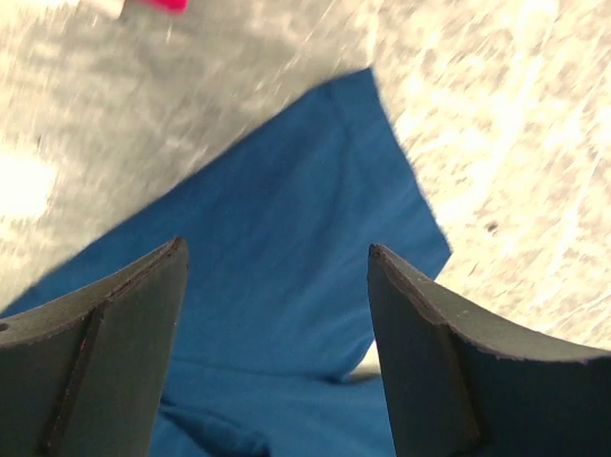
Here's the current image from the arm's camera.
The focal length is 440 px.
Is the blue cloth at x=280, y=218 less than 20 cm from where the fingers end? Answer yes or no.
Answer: Yes
